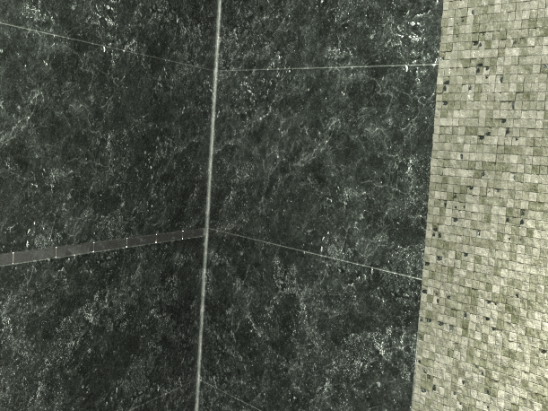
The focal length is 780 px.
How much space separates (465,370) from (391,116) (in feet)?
2.28

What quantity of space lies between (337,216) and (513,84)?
69 cm

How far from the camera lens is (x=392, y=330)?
208 centimetres

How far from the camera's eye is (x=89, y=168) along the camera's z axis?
2.25 m

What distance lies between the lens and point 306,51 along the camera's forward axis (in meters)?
2.38

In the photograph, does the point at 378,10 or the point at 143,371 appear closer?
the point at 378,10

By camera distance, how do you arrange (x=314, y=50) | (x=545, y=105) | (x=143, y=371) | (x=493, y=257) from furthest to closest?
(x=143, y=371)
(x=314, y=50)
(x=493, y=257)
(x=545, y=105)

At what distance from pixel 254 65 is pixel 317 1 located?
0.35m

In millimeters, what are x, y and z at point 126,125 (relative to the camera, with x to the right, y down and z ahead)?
(-425, -235, 2375)

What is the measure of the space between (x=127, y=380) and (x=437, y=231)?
1.13 metres

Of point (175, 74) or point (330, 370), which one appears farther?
point (175, 74)

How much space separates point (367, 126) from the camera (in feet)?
7.08

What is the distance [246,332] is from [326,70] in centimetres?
91

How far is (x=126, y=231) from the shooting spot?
2418 mm

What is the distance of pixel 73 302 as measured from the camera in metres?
2.24

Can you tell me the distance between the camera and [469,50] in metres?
1.86

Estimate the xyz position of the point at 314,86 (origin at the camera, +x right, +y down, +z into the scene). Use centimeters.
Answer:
(12, -35, 234)

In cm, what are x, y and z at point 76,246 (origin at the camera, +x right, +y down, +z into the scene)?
(-54, 11, 223)

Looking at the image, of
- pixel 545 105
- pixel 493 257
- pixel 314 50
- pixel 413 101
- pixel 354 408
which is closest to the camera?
pixel 545 105

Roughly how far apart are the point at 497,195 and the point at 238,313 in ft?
3.77

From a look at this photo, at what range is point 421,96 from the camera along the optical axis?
1994mm

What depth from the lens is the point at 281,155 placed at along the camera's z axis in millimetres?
2474

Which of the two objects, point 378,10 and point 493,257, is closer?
point 493,257
